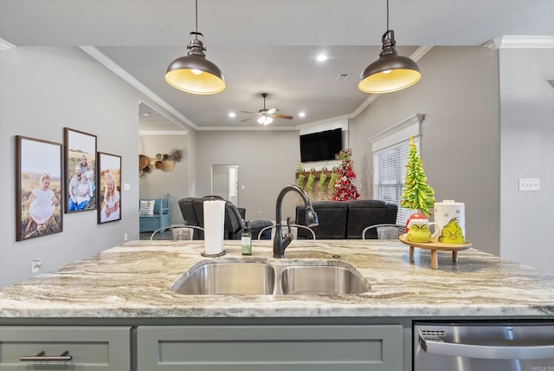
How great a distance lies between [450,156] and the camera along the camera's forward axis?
9.76 feet

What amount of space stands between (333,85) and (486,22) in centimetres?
253

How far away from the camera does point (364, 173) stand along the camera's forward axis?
19.2 feet

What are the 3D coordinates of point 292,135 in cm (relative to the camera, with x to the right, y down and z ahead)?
(46, -150, 793)

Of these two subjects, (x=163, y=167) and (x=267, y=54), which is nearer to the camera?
(x=267, y=54)

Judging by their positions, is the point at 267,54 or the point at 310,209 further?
the point at 267,54

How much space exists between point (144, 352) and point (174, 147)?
6978 mm

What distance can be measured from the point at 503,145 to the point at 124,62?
462 cm

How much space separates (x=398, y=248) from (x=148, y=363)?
1.31m

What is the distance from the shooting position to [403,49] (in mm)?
3410

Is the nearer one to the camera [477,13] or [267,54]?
[477,13]

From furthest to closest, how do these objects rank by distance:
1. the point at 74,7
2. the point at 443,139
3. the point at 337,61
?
1. the point at 337,61
2. the point at 443,139
3. the point at 74,7

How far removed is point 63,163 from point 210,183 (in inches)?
195

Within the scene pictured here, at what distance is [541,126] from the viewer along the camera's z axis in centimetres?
244

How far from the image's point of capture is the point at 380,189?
5145mm

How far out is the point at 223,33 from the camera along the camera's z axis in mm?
2326

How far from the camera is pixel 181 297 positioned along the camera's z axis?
0.85 meters

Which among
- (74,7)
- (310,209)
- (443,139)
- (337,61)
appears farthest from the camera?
(337,61)

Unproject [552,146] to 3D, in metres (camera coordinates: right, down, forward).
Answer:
(2.55, -0.36, 2.44)

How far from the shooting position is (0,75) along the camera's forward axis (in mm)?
2297

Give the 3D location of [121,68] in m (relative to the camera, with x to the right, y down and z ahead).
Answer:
(-2.29, -1.73, 3.88)

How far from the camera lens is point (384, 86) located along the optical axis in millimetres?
1659

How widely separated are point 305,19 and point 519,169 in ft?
7.72
